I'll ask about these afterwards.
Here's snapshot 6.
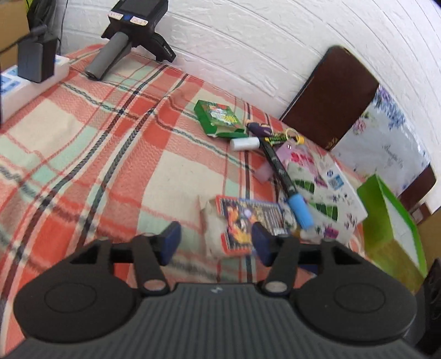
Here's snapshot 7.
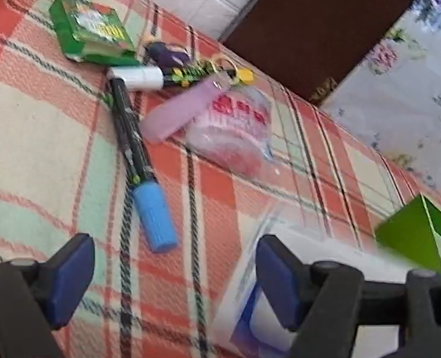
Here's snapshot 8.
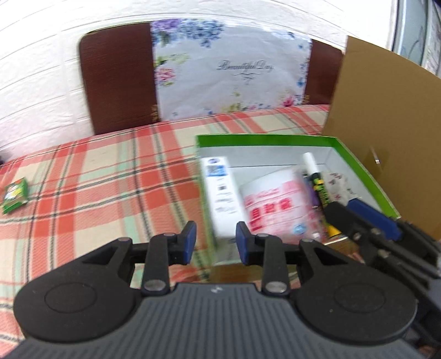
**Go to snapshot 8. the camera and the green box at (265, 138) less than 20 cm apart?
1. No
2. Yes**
1

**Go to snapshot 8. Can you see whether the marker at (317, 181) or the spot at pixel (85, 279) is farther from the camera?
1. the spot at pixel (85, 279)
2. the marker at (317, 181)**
2

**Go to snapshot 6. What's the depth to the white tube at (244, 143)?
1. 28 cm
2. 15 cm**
1

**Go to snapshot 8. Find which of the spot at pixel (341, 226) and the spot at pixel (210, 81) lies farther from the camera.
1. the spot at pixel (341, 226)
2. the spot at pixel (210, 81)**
2

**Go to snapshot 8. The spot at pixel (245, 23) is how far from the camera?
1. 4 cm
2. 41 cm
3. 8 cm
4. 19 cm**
2

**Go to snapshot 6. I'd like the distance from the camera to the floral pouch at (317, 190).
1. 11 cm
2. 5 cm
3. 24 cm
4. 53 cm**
3

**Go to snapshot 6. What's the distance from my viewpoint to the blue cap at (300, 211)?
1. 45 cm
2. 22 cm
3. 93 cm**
2

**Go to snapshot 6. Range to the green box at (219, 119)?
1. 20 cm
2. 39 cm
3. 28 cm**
3

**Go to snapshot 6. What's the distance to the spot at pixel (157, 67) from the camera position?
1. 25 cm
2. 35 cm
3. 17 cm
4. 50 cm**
2

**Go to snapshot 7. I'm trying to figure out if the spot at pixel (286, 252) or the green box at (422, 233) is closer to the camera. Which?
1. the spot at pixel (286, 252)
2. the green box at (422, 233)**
1

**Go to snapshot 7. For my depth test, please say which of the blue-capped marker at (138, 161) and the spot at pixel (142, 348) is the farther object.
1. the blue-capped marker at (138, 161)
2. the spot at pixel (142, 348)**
1

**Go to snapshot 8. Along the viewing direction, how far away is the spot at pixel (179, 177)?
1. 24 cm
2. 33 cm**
2

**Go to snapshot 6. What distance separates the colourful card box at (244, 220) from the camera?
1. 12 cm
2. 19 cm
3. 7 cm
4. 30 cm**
2

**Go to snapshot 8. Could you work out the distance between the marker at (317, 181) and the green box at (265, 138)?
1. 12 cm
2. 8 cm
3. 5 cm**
1

